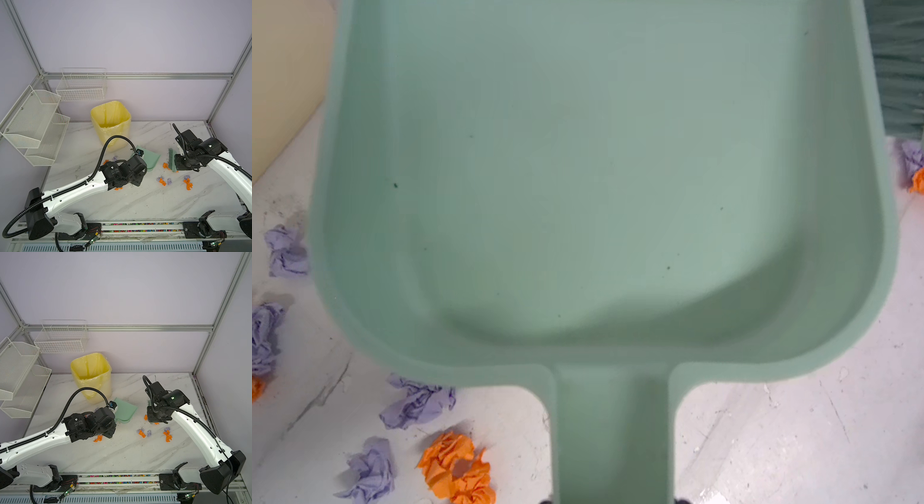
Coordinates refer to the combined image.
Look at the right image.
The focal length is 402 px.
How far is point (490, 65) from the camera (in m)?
0.126
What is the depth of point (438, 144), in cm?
12.4
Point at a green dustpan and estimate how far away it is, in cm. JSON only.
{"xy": [600, 165], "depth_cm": 12.3}
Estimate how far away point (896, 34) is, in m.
0.174
